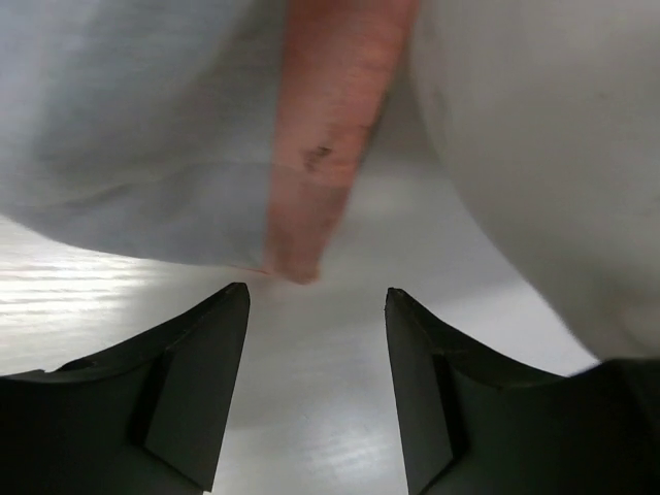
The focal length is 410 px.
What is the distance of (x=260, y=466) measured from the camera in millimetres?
181

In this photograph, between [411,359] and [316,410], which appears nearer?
[411,359]

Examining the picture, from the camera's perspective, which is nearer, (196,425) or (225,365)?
(196,425)

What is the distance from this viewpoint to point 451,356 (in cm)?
8.2

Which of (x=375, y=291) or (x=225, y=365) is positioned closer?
(x=225, y=365)

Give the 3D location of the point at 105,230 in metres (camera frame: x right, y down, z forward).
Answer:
(-0.085, -0.007, 0.148)

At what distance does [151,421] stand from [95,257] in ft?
0.375

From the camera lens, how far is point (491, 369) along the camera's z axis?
75mm

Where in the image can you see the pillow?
[547, 144]

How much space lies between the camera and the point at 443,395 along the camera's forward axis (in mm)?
73

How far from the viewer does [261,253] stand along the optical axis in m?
0.169

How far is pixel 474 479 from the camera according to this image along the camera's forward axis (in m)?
0.065

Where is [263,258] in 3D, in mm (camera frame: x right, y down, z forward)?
(-30, 4, 171)

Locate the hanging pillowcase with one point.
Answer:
(330,135)

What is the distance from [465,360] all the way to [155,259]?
13.0 centimetres

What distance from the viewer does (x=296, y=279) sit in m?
0.189

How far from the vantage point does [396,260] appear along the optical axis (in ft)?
0.684

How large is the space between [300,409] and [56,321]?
11.0cm
